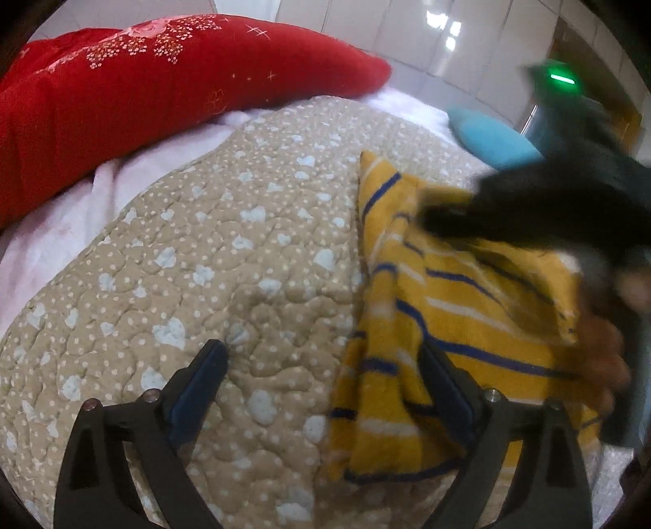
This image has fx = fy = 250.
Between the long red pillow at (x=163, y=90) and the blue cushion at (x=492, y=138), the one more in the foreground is the long red pillow.
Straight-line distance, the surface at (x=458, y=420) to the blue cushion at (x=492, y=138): seventy-two centimetres.
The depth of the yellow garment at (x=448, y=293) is twelve centimetres.
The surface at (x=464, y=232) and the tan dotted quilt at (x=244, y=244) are thirteen centimetres apart.
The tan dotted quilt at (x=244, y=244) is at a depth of fourteen centimetres.
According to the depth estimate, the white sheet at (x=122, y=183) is fifteen centimetres from the camera.
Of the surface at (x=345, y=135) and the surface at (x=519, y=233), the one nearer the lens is the surface at (x=519, y=233).
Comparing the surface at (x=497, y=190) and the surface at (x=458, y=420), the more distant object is the surface at (x=497, y=190).
